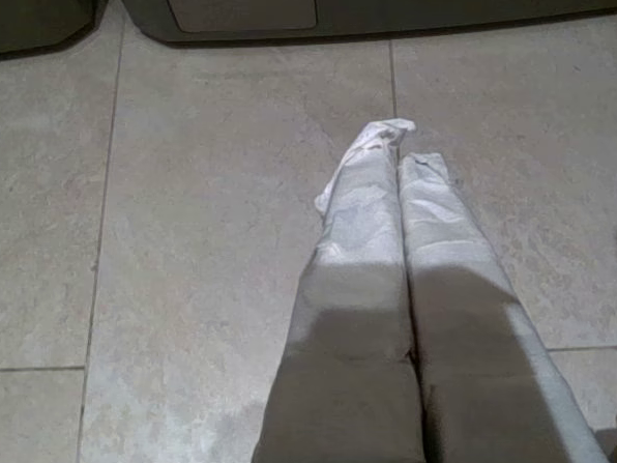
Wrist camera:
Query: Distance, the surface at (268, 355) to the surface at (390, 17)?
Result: 15.8 inches
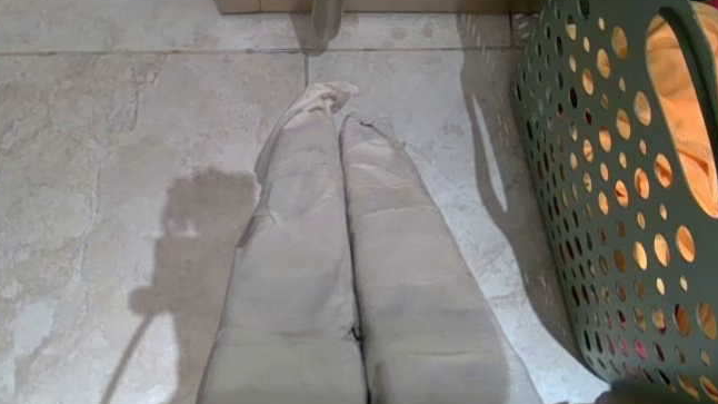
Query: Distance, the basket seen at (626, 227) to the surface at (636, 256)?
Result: 0.7 inches
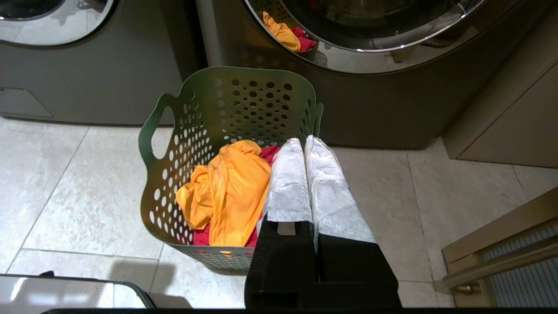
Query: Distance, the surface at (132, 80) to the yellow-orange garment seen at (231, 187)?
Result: 15.7 inches
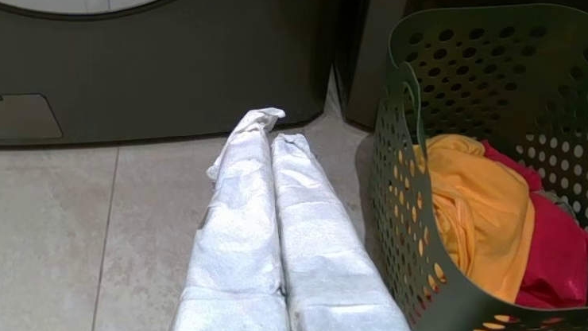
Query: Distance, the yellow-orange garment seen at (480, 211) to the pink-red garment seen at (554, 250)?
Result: 4.0 inches
